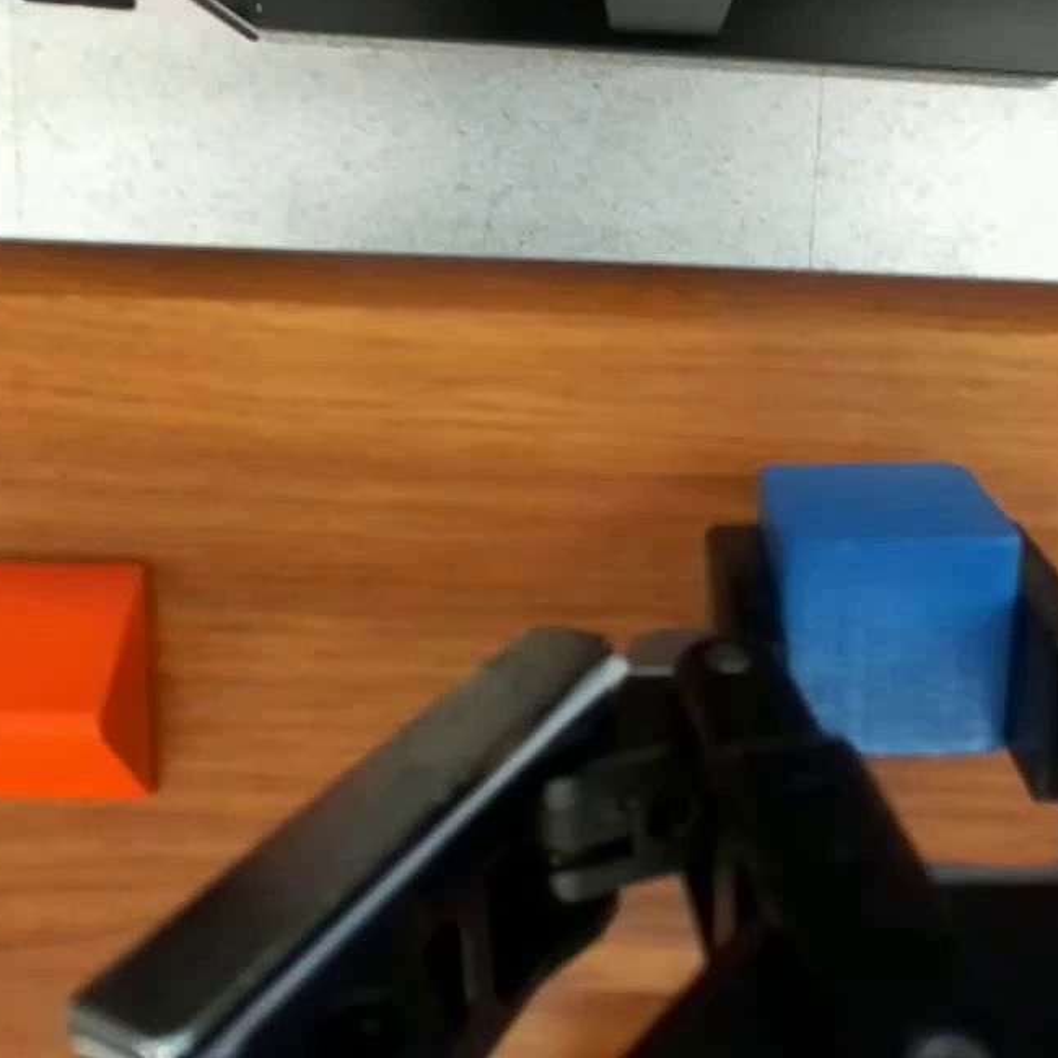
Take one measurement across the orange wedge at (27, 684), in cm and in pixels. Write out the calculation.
Actual size ≈ 3.8 cm
Opposite edges: (27, 560), (27, 798)
Size in the image = 798 − 560 = 238 px
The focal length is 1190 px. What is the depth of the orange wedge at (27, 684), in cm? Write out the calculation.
Distance = focal length × actual size ÷ size in the image = 1190 × 3.8 ÷ 238 = 19.0 cm
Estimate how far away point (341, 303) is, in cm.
18.5
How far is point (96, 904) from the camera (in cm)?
19.8
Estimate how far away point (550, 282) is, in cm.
18.8
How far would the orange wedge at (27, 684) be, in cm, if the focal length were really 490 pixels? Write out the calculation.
Distance = focal length × actual size ÷ size in the image = 490 × 3.8 ÷ 238 = 7.8 cm
